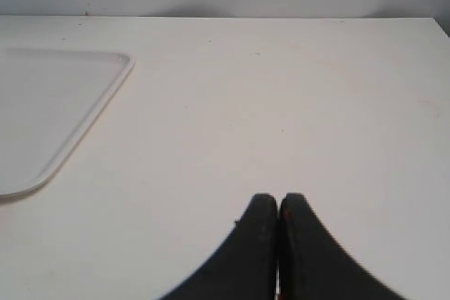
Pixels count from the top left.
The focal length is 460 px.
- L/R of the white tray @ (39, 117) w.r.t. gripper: left
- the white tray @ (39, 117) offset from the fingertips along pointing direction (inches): 14
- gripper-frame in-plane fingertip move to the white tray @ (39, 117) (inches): 9 left, 3 down
